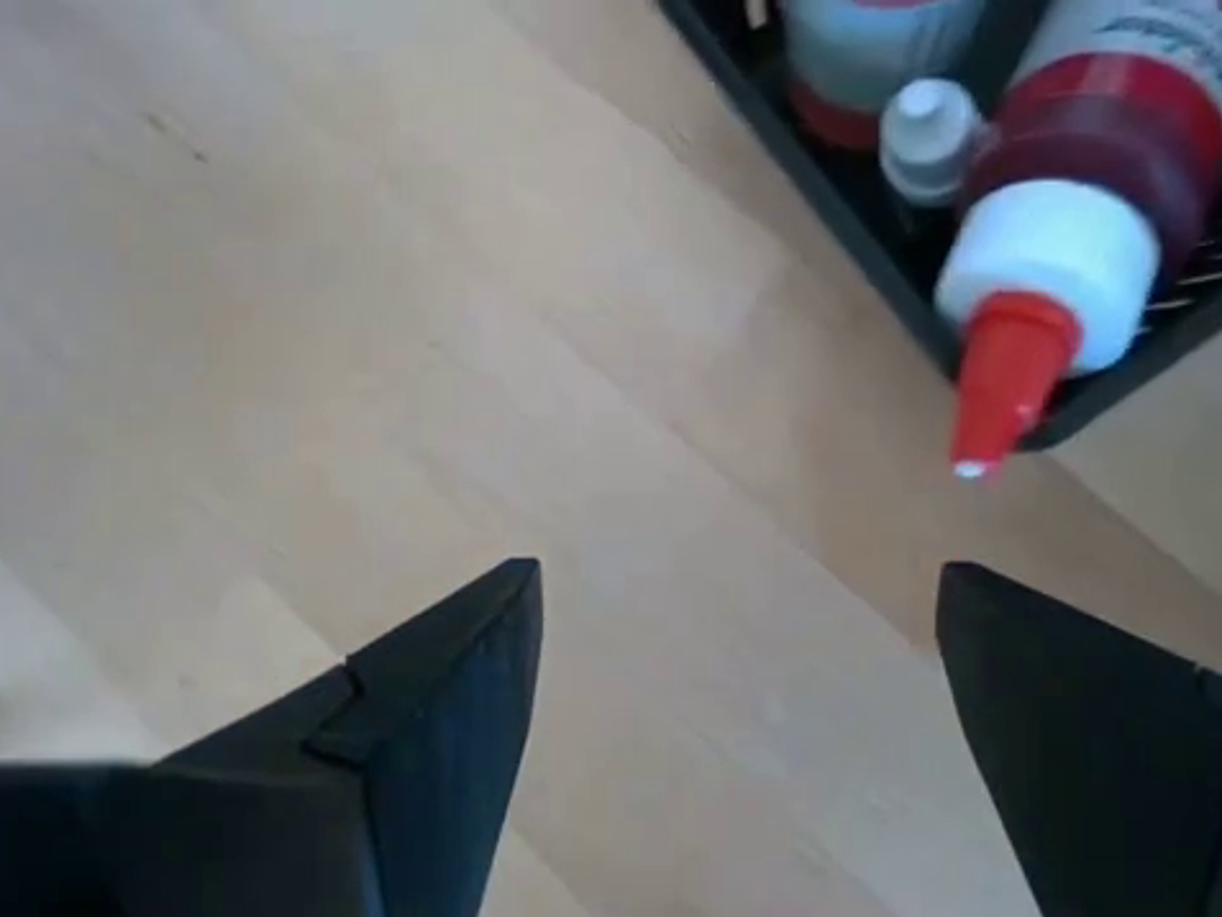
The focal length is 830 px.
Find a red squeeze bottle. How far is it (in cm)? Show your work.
Pixel: (1097, 167)
Opposite edges: (967, 182), (1184, 260)
Span in pixels = √((1184 − 967)² + (260 − 182)²) = 231 px
True span ≈ 3.3 cm
Depth = focal length × true span / span in pixels = 830 × 3.3 / 231 = 11.9 cm
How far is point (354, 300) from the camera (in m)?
0.198
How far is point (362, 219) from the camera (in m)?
0.199
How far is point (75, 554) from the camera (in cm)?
21.1
